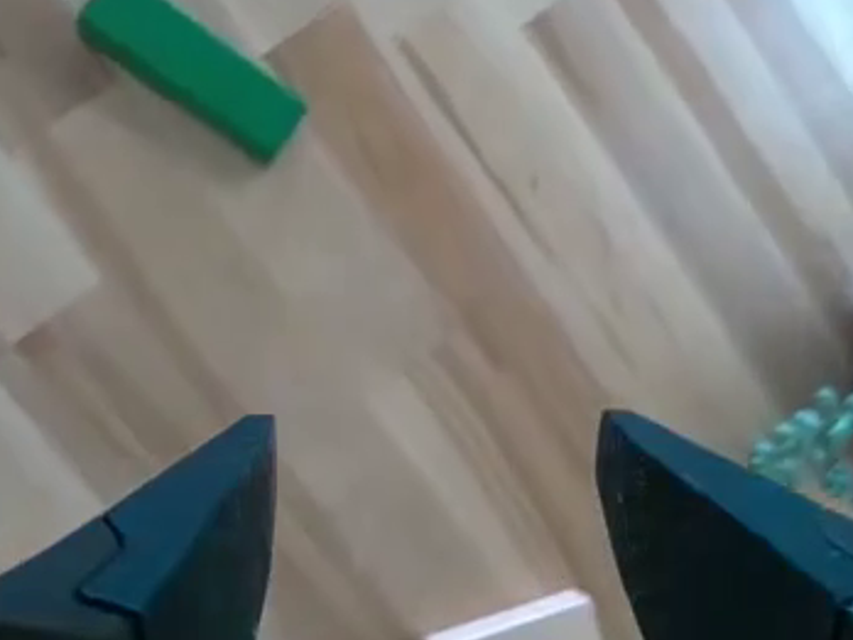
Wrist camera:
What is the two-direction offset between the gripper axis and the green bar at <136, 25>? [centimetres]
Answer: 8.7 centimetres to the left and 5.0 centimetres up
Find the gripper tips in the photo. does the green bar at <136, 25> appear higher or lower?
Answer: higher
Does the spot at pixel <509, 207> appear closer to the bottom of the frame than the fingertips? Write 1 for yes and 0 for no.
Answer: 0
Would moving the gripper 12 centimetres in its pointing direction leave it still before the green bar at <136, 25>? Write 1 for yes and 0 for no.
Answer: 1
